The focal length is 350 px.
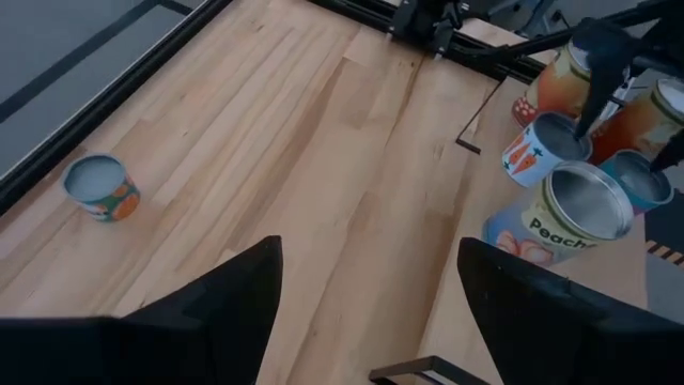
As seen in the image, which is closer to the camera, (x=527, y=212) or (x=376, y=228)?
(x=527, y=212)

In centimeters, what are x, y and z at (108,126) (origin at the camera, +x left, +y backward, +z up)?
(34.2, -49.6, 10.0)

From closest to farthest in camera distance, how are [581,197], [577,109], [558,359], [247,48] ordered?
1. [558,359]
2. [581,197]
3. [577,109]
4. [247,48]

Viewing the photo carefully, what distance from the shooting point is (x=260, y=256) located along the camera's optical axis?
88 millimetres

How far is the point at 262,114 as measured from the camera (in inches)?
21.96

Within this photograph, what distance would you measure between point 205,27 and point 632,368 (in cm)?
73.5

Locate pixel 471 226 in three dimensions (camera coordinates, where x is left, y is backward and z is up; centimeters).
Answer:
(-12.9, -35.0, -3.1)

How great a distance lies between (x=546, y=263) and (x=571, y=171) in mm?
80

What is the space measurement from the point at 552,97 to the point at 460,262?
0.366 metres

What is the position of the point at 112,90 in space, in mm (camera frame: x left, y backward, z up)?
(344, -508, 156)

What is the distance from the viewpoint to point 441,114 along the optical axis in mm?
635

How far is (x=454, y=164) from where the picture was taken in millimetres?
583

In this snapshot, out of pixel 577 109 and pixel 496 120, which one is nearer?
pixel 577 109

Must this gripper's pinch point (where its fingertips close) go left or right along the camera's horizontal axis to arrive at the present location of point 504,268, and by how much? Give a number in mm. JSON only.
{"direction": "right", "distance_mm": 28}

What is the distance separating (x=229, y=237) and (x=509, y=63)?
0.646m

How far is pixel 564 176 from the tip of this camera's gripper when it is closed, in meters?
0.234

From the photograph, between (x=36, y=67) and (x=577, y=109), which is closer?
(x=577, y=109)

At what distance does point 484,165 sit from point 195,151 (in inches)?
15.50

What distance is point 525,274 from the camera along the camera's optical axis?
7.9cm

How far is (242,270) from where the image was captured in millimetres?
79

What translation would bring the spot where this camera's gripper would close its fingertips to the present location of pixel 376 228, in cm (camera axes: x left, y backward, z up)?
(-3.6, -38.7, -2.8)

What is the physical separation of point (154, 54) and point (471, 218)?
548 millimetres

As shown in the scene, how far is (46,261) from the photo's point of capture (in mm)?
397

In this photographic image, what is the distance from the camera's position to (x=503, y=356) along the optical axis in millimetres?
83

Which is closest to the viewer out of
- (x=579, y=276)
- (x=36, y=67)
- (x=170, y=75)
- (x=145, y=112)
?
(x=579, y=276)

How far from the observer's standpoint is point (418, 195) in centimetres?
53.8

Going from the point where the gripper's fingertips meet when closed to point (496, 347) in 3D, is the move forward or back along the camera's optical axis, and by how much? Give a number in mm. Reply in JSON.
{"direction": "back", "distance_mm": 23}
